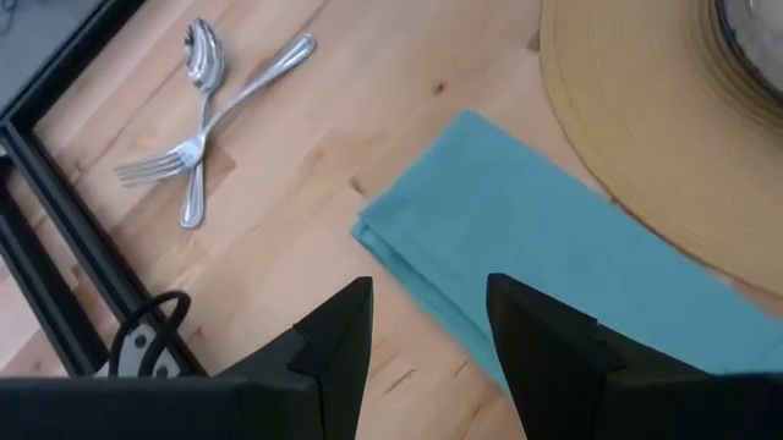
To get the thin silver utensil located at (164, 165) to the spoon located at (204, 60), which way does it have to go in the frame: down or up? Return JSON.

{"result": "up"}

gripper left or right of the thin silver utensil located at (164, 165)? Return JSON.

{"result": "right"}

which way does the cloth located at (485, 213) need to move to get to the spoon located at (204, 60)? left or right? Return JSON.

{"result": "left"}

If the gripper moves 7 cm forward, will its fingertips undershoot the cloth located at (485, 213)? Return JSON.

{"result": true}

